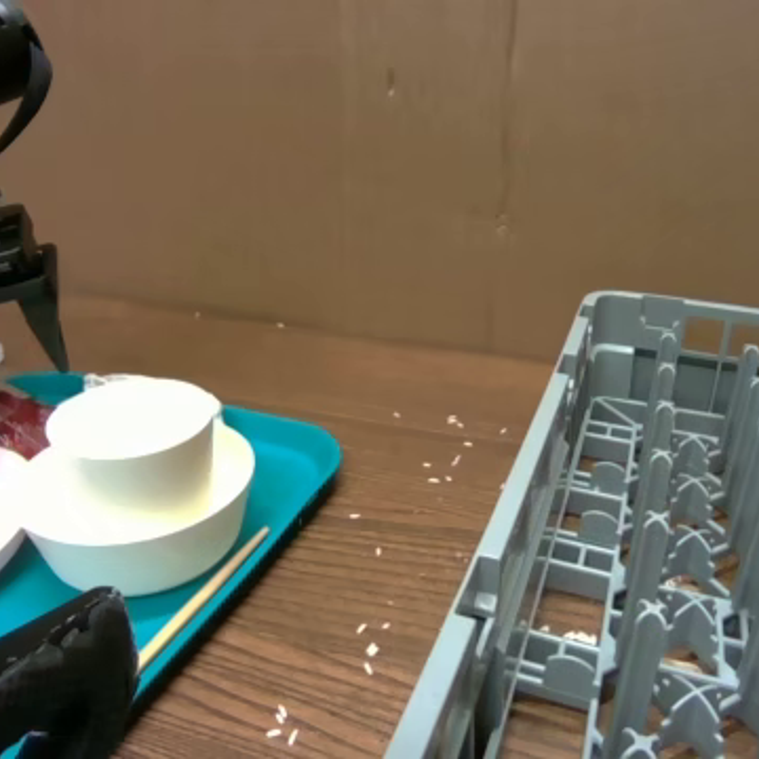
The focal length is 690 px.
Would a person carrying the teal tray at (296, 445) over to the white dish at (127, 431) have to move it toward the right or the left side of the photo? Answer: left
Looking at this image, is the white dish at (127, 431) too wide for a gripper whose fingers open to 100 mm? Return a boolean. Answer: false
How does the white dish at (127, 431) compare with the teal tray at (296, 445) in distance from the camera? Answer farther or closer. Answer: closer
